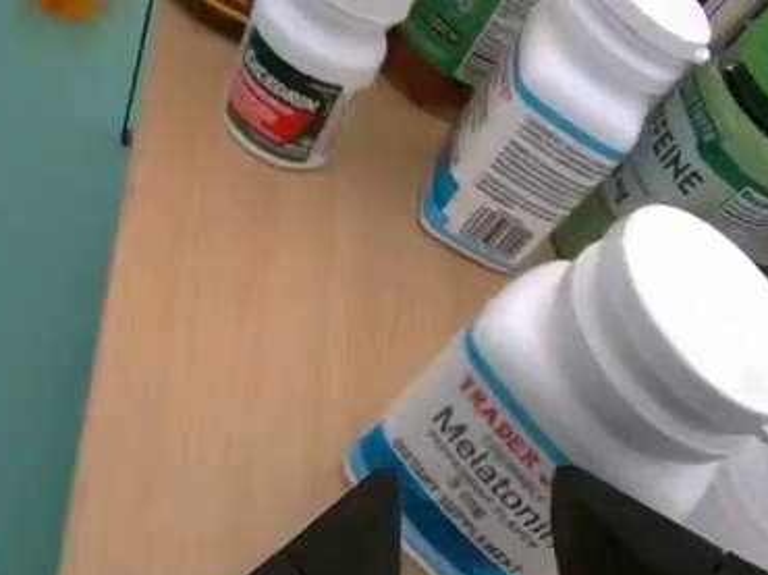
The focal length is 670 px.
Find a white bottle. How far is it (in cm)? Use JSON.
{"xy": [602, 52], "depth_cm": 15.9}
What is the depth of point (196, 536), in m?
0.14
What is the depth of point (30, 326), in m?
0.29
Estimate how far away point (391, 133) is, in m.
0.23
